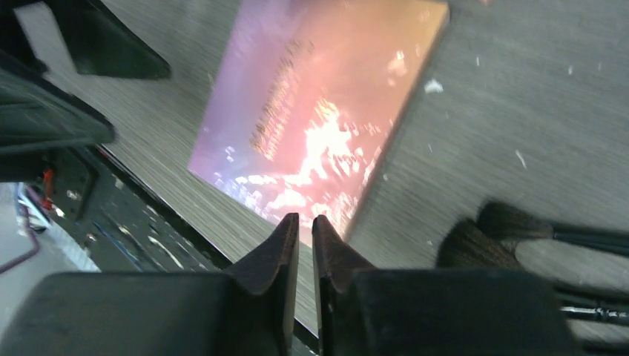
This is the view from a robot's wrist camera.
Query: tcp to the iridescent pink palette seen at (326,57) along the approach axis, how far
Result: 118 millimeters.
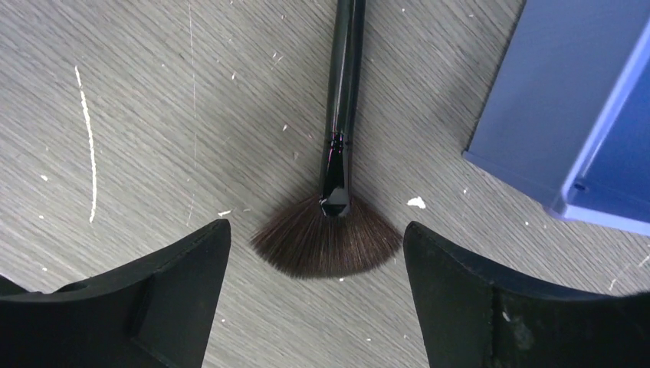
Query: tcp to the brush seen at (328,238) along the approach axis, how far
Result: 12 millimeters.
